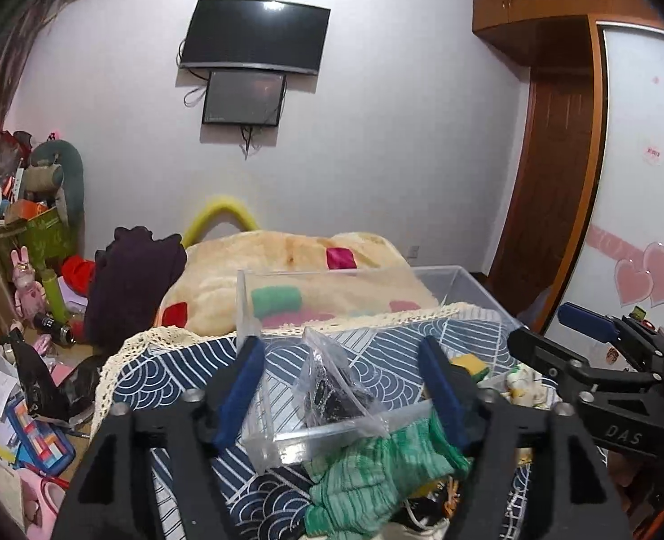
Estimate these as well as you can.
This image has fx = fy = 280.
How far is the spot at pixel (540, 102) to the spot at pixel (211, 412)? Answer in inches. Around 101.8 inches, point to point.
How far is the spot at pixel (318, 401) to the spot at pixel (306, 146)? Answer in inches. Around 57.4 inches, point to point.
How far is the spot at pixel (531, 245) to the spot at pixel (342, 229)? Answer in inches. Around 57.5 inches, point to point.
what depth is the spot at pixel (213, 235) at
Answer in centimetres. Around 144.6 centimetres.
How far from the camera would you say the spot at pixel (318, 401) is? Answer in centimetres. 15.3 centimetres from the camera.
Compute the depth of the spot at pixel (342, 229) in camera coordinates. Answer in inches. Roughly 66.8 inches from the viewpoint.
